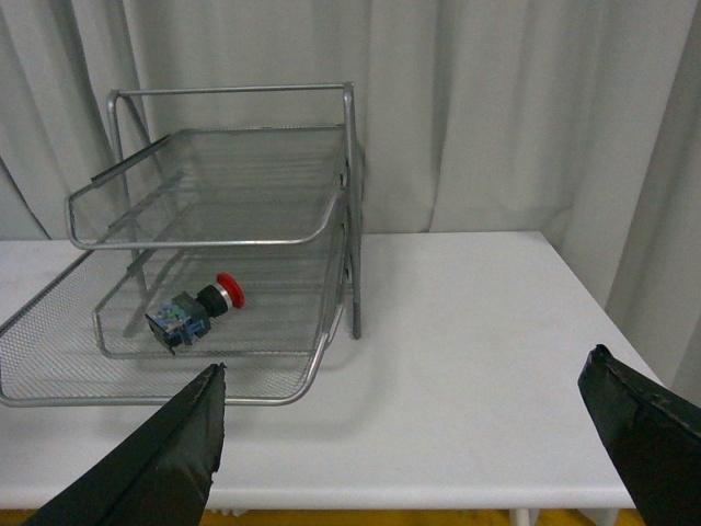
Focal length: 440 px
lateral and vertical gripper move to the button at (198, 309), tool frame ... left by 14 cm, down by 15 cm
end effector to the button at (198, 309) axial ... 23 cm
